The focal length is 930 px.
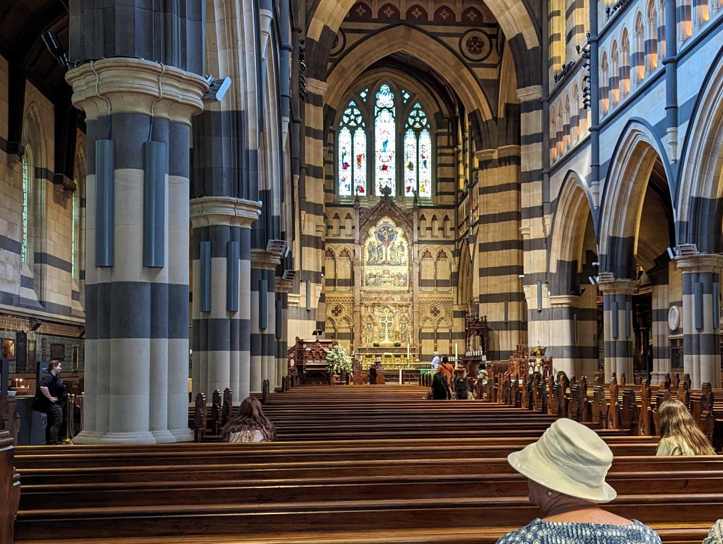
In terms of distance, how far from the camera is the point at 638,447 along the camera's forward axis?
22.1ft

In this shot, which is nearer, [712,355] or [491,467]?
[491,467]

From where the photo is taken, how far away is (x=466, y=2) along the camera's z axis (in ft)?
114

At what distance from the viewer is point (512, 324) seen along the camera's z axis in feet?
105

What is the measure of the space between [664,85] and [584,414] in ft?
35.6

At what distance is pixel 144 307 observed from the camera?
314 inches

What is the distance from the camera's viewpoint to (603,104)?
2359 cm

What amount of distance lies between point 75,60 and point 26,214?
12.2 m

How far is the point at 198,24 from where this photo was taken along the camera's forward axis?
28.9 feet

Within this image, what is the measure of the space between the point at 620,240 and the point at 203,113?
13.2m

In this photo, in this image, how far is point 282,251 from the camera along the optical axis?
18.1m

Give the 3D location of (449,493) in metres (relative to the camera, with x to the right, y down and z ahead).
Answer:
(0.50, 1.24, 5.12)

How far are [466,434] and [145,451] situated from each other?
9.40 ft

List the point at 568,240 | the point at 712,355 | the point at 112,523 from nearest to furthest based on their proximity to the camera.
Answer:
1. the point at 112,523
2. the point at 712,355
3. the point at 568,240

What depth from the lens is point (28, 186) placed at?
64.4 ft

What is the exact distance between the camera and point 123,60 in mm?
7890

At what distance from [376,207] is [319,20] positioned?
1295cm

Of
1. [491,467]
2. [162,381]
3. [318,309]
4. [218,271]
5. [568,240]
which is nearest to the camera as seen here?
[491,467]

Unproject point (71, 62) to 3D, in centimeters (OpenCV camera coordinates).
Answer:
(-241, -175, 806)

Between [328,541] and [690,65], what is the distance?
53.9 ft

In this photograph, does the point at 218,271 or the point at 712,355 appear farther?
the point at 712,355

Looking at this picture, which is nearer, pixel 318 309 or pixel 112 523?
pixel 112 523

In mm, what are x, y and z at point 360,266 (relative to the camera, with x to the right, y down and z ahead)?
(12, -239, 40768)
